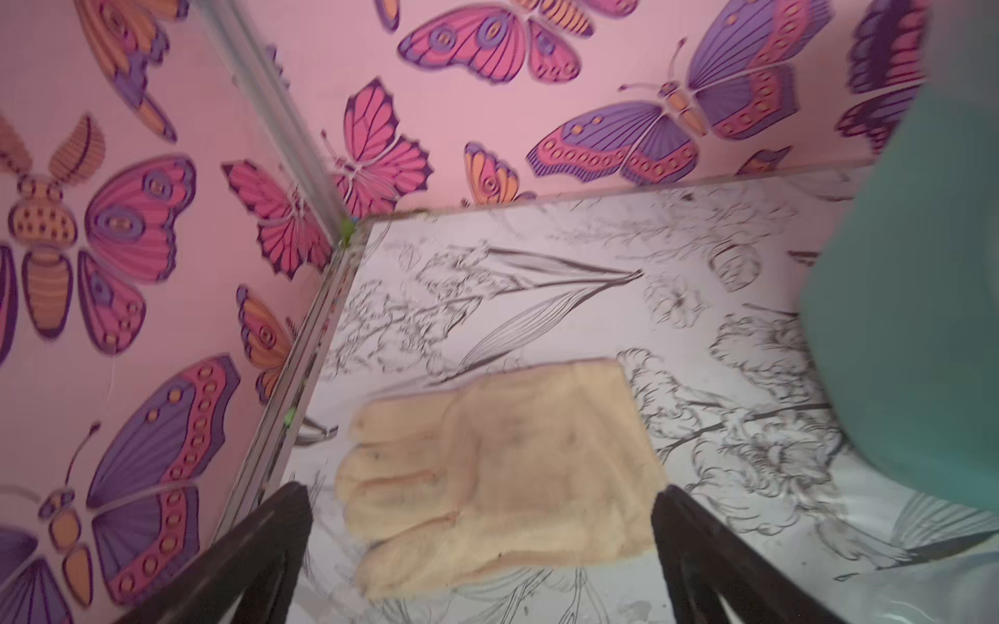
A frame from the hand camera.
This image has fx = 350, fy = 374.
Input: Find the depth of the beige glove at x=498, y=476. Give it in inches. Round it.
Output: 10
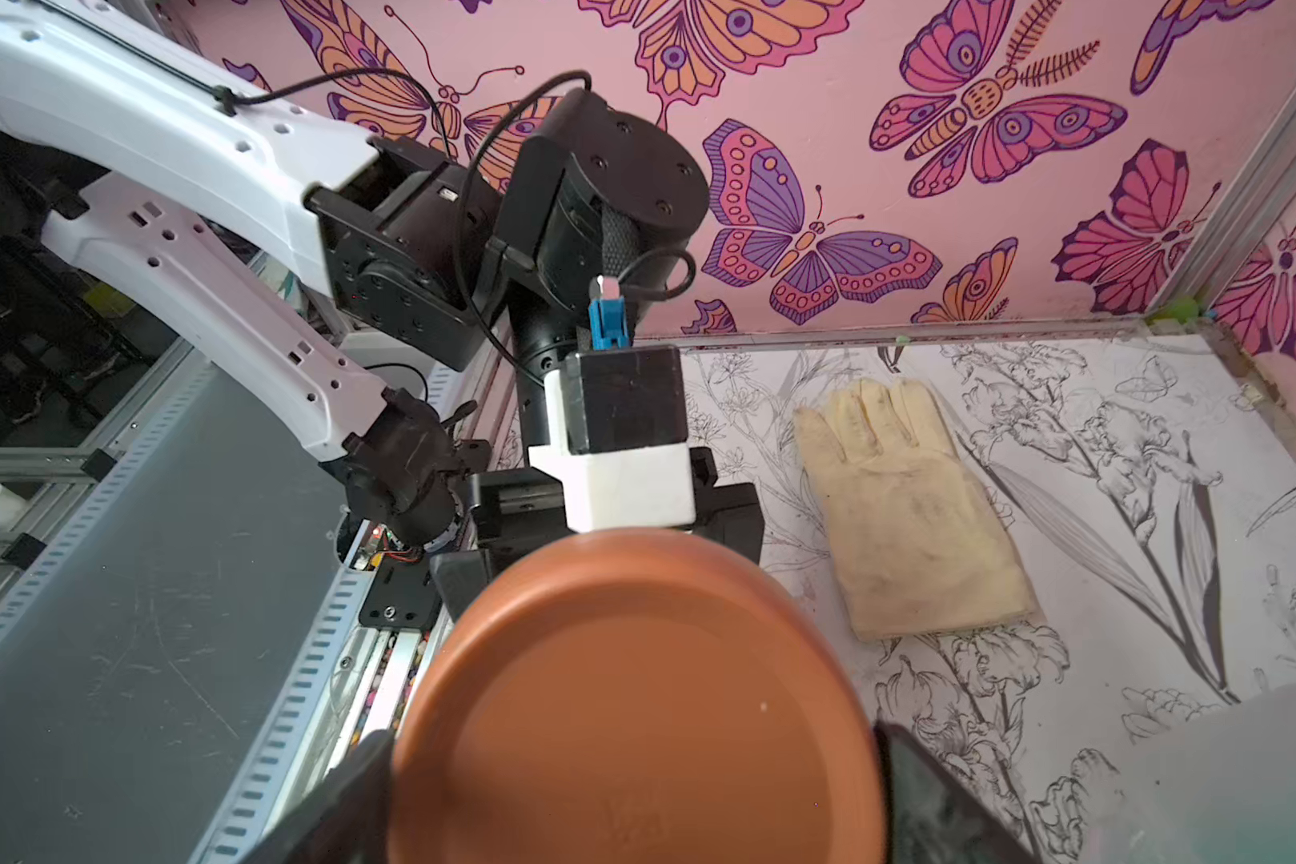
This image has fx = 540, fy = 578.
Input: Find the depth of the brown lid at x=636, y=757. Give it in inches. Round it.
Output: 3
